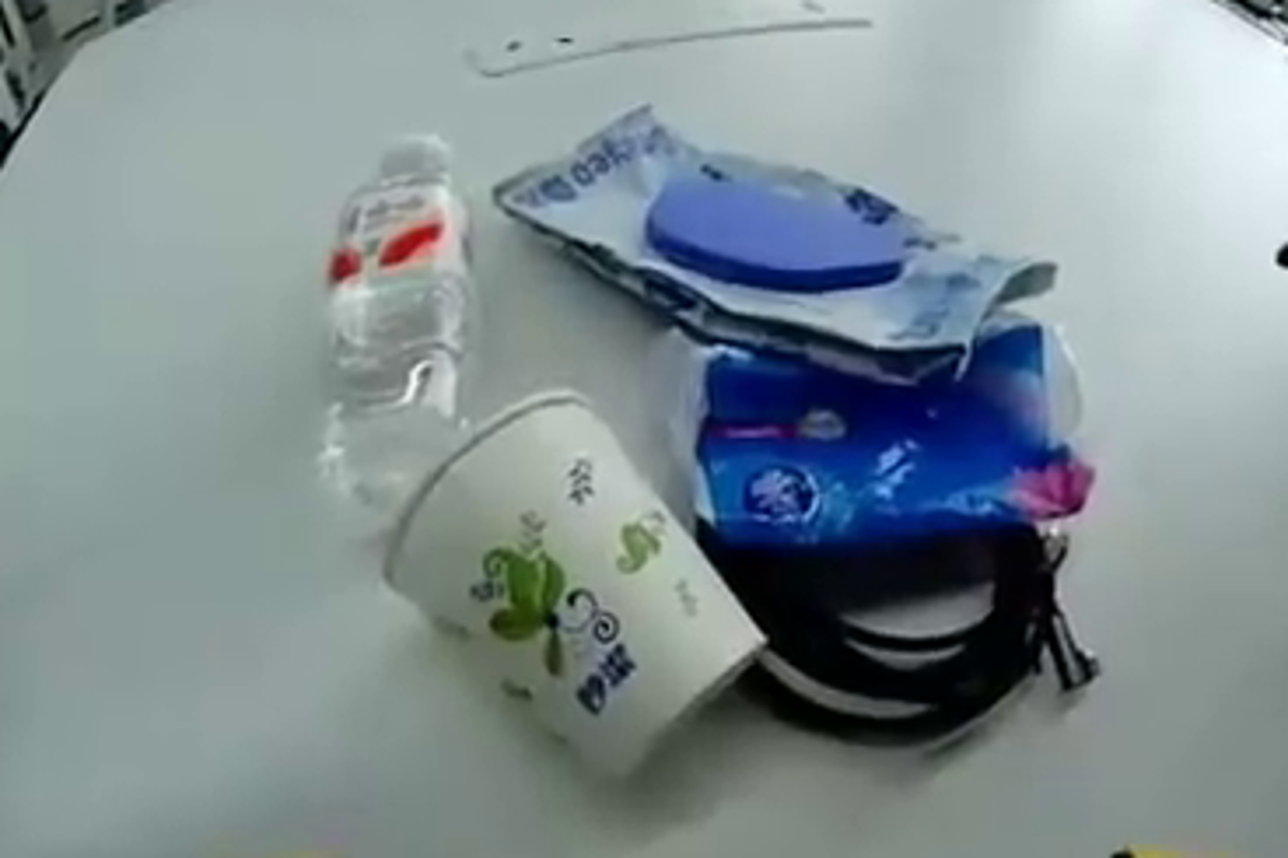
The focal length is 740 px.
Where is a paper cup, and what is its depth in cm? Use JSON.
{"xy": [568, 586], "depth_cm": 16.3}
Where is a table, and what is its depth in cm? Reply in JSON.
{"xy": [1062, 201], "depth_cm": 35.7}
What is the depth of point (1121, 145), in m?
0.410
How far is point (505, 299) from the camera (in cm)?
27.7
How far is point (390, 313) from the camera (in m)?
0.207
